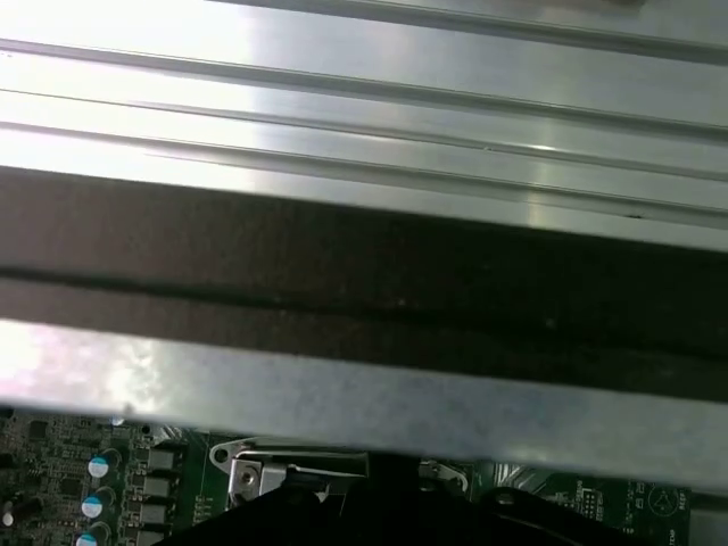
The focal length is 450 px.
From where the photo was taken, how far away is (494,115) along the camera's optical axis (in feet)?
0.704

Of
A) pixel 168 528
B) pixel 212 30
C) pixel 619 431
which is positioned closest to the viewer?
pixel 619 431

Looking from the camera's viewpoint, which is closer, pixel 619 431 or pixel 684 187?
pixel 619 431

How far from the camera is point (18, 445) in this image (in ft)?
0.587

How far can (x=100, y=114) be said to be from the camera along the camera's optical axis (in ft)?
0.697

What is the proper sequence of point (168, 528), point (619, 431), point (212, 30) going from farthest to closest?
point (212, 30) → point (168, 528) → point (619, 431)

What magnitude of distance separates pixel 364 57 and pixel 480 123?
0.063 meters

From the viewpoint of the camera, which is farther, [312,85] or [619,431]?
[312,85]

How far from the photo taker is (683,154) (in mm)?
214

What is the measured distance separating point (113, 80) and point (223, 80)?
0.173 feet

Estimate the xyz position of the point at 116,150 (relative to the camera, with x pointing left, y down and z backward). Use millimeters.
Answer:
(116, -60, -212)

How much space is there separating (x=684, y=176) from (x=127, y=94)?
27.0cm

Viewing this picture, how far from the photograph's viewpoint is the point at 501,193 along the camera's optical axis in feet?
0.702

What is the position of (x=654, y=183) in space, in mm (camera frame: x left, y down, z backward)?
(-141, -45, -214)

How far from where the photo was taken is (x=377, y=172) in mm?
215

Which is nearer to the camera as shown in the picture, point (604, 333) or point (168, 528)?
point (604, 333)

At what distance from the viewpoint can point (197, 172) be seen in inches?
8.34

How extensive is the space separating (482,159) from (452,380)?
0.647ft

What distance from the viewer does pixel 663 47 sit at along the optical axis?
215 mm

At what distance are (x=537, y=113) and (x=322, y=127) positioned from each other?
0.338 feet

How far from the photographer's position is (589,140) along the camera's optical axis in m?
0.214

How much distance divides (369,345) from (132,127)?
221mm

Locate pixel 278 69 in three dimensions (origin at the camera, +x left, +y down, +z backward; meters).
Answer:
(0.040, -0.098, -0.213)
